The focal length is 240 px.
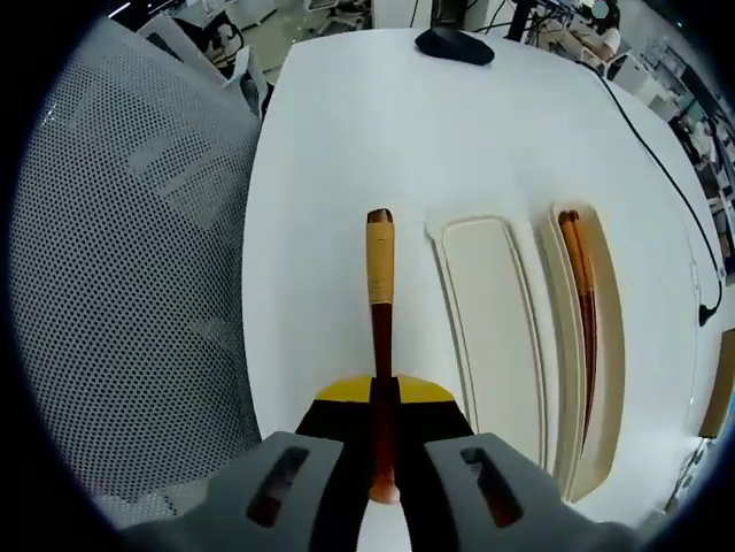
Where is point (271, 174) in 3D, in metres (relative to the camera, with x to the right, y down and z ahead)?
(-0.085, -0.073, 0.167)

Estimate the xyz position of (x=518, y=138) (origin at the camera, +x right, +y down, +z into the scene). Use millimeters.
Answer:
(122, -114, 167)

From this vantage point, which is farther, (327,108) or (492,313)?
(327,108)

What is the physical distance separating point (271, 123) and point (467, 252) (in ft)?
0.676

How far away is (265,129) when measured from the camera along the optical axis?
0.182 m

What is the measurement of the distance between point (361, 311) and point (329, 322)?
0.80 inches

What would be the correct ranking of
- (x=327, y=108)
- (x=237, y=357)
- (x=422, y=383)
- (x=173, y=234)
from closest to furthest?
(x=422, y=383) < (x=173, y=234) < (x=237, y=357) < (x=327, y=108)

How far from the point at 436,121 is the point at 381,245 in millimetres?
124

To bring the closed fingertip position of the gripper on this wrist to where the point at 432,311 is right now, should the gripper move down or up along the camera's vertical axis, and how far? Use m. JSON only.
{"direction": "up", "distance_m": 0.031}

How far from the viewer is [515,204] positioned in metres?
0.151

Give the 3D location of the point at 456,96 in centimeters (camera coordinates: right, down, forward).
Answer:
(7.3, -16.5, 18.2)

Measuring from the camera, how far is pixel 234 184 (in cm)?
17.6

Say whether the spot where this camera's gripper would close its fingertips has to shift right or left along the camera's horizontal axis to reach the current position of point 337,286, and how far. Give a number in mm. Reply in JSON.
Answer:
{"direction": "left", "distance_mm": 37}

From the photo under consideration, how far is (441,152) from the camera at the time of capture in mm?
164

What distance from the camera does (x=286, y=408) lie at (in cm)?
12.4

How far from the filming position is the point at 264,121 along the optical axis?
0.611 ft

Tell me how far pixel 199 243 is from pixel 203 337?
0.228 feet

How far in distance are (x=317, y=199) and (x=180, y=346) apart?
142mm

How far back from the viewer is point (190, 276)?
132 millimetres

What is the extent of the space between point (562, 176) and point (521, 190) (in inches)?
2.20

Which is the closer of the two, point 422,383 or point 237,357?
point 422,383

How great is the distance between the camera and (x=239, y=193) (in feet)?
0.596

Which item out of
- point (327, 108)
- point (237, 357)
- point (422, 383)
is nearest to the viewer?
point (422, 383)

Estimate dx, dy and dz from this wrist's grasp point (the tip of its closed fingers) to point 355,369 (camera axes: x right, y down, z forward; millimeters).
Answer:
(-26, 3, 2)

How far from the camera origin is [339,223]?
152mm

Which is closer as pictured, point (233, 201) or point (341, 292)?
point (341, 292)

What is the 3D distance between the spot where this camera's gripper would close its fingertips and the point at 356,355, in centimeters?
2.6
